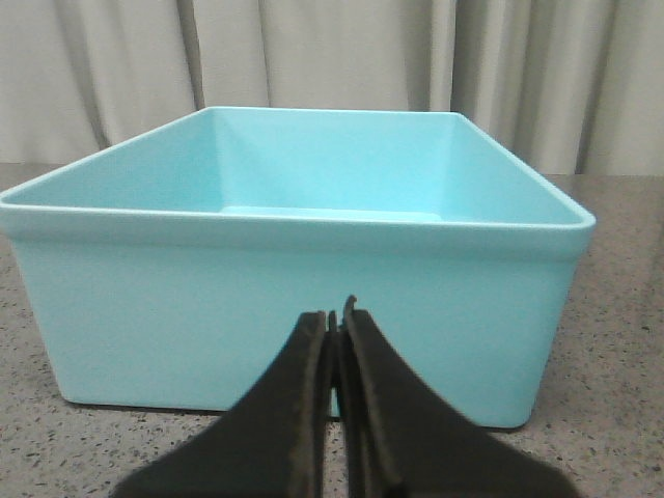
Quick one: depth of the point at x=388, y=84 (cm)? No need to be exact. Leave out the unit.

65

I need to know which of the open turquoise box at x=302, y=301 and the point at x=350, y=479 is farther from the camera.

open turquoise box at x=302, y=301

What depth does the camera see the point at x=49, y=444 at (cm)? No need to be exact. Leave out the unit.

22

